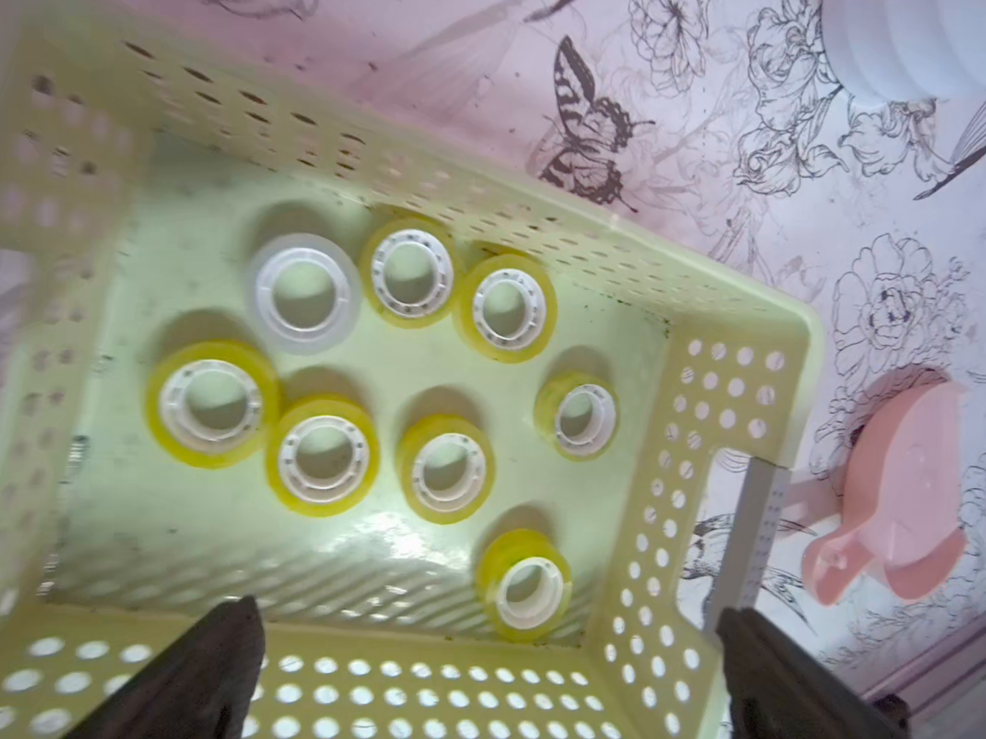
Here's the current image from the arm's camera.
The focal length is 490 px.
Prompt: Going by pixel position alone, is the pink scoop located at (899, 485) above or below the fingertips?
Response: The pink scoop located at (899, 485) appears above the fingertips in the 2D image.

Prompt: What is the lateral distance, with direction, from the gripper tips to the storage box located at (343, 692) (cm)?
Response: For the storage box located at (343, 692): 6.8 cm left.

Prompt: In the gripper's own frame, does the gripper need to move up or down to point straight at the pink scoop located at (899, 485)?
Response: In the gripper's own frame, pointing straight at the pink scoop located at (899, 485) requires the gripper to move down.

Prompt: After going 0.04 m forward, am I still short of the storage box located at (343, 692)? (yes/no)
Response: yes

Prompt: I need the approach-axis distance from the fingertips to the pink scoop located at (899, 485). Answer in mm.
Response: Still 211 mm.

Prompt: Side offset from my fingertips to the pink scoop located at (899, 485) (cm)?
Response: 28.8 cm right or so.

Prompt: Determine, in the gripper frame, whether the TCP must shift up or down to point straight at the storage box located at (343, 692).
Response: In gripper coordinates, the vertical direction toward the storage box located at (343, 692) is down.

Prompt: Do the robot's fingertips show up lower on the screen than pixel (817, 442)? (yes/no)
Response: Yes.

